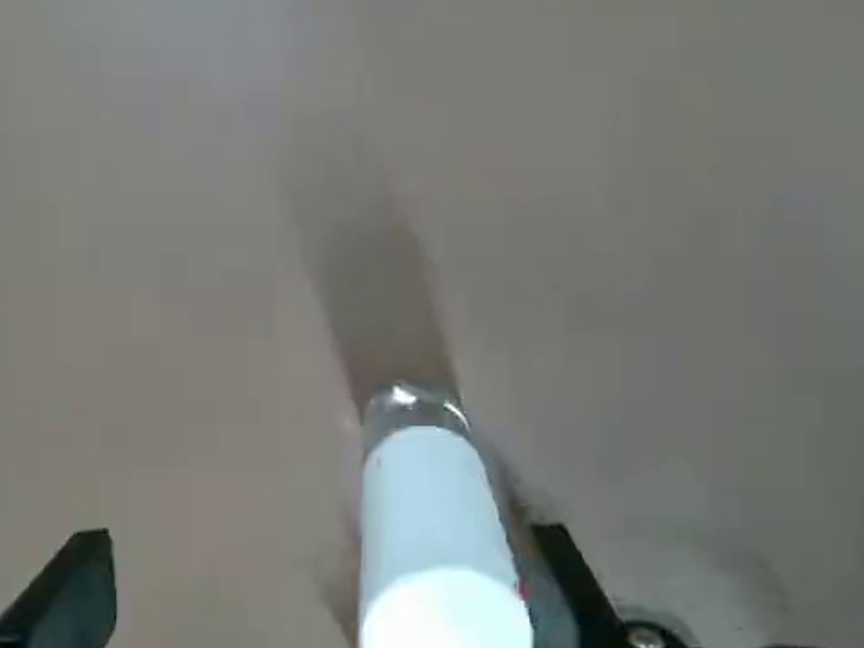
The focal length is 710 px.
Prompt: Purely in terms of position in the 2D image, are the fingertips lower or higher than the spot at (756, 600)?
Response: In the 2D image, the fingertips appear higher than the spot at (756, 600).

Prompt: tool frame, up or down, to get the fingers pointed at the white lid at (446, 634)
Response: Go down.

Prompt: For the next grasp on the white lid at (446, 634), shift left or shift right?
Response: The answer is right.

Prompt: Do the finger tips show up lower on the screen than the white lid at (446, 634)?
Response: No.

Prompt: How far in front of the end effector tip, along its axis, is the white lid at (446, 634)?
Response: Looks like 6.7 cm.

